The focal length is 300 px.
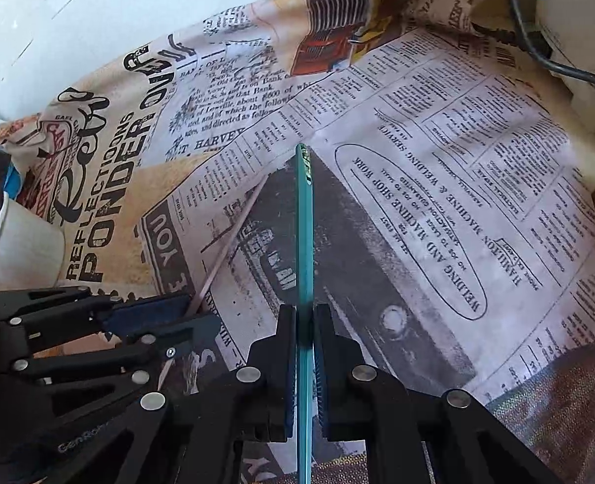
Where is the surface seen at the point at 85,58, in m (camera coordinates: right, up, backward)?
(-0.288, 0.248, -0.281)

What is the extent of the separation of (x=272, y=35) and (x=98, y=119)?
274mm

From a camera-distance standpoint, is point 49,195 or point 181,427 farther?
point 49,195

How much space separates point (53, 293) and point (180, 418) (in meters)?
0.133

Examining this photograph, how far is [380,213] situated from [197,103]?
0.210 meters

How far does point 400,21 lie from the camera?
23.0 centimetres

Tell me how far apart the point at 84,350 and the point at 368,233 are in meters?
0.238

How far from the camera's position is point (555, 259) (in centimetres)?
12.2

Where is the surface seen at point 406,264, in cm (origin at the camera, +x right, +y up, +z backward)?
(5.6, -1.2, -15.0)

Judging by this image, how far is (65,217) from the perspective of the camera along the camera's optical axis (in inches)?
10.97

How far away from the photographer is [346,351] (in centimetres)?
9.0

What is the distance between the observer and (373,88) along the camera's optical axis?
20.4 centimetres

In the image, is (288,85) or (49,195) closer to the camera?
(288,85)

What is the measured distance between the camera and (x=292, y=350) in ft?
0.292

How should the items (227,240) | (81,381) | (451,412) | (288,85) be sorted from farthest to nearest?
(288,85) > (227,240) > (81,381) > (451,412)

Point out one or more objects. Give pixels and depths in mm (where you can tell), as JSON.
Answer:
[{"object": "white cup", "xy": [29, 245]}, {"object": "green stick", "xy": [305, 230], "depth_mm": 128}, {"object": "newsprint cloth", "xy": [480, 220], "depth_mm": 146}]

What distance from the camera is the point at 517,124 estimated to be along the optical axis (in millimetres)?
157

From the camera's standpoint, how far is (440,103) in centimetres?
18.1
